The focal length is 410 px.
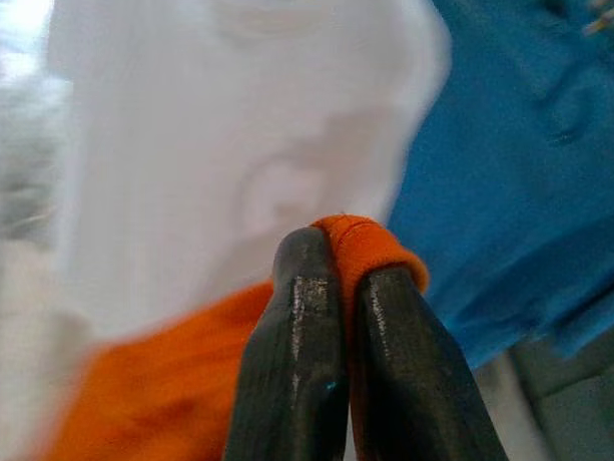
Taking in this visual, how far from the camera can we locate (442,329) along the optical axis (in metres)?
0.064

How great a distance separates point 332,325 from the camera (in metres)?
0.062

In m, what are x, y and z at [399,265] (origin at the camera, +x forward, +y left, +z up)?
(0.076, -0.017, -0.007)

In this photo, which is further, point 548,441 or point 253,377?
point 548,441

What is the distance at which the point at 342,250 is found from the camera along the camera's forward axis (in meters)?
0.080

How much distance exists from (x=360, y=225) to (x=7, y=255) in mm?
993

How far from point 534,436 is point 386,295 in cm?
108.7

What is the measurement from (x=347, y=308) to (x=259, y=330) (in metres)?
0.017

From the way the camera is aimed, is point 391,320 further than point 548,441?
No

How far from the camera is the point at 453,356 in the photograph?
6.1 centimetres

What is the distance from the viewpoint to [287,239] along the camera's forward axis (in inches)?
3.31

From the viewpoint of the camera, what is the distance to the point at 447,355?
60 mm

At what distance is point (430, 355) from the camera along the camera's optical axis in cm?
6.0

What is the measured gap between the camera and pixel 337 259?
79mm

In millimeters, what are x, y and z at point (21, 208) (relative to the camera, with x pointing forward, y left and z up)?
(874, 617, 46)

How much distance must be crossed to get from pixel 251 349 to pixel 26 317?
95.2 cm

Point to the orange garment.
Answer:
(136,400)

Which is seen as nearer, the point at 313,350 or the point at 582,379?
the point at 313,350
